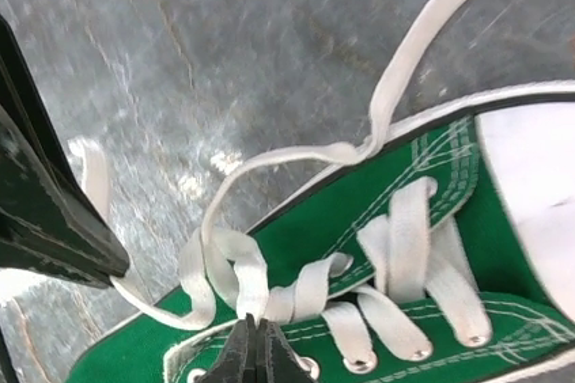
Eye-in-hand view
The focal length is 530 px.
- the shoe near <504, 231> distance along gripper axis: 2.3 centimetres
